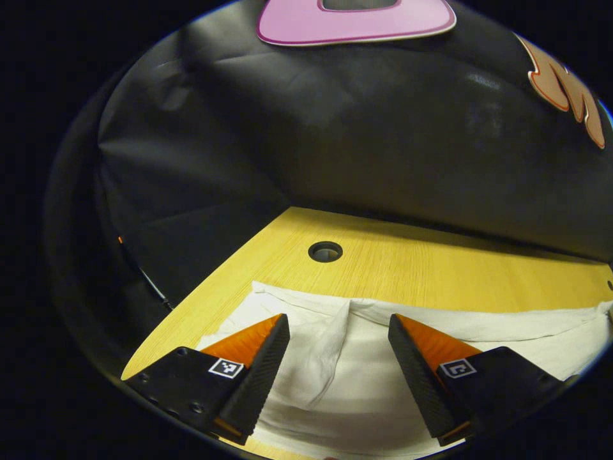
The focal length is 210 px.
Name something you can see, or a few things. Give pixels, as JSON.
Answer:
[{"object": "yellow wooden table", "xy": [419, 271]}, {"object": "pinched ridge", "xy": [331, 348]}, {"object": "white trousers", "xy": [508, 329]}]

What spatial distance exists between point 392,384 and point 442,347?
0.100 meters

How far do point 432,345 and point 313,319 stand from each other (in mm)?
142

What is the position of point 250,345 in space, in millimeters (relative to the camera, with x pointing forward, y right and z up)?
(97, -35, -74)

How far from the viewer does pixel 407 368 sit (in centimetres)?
7.9

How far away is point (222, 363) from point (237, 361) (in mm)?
12

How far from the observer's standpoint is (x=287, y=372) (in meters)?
0.151

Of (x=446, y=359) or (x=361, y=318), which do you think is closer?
(x=446, y=359)

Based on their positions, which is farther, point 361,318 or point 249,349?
point 361,318

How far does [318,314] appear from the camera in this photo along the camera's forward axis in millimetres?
206

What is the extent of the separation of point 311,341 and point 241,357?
4.46 inches

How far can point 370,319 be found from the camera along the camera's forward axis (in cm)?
18.8

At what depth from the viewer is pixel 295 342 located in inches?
7.07

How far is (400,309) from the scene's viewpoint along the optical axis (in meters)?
0.184

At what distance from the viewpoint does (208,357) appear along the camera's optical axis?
7.3 centimetres

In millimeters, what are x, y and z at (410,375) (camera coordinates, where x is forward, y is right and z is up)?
(72, 51, -91)

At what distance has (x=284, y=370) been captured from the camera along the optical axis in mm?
154

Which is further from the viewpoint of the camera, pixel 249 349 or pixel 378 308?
pixel 378 308
